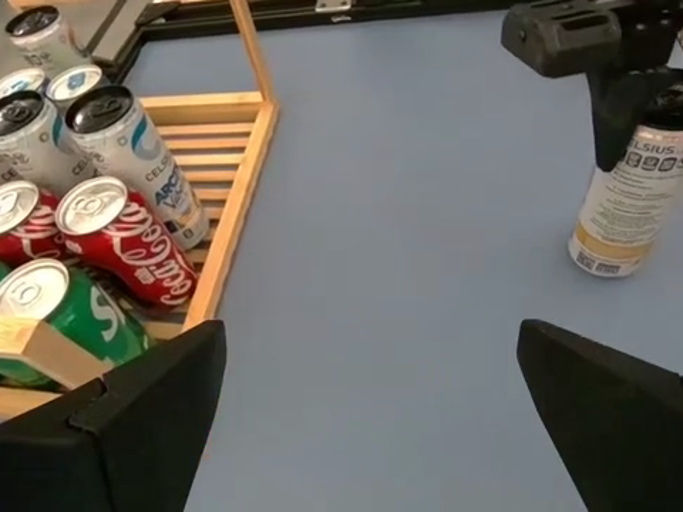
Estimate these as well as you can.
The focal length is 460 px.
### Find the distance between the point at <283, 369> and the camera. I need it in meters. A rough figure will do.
Depth: 0.36 meters.

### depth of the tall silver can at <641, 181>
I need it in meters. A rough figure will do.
The tall silver can at <641, 181> sits about 0.30 meters away.

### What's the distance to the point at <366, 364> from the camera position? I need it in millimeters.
Its depth is about 355 millimeters.

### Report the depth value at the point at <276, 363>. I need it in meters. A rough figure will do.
That's 0.36 meters.

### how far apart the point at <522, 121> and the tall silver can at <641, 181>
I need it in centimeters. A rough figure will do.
That's roughly 22 centimeters.

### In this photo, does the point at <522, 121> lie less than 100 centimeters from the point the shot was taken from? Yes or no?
yes

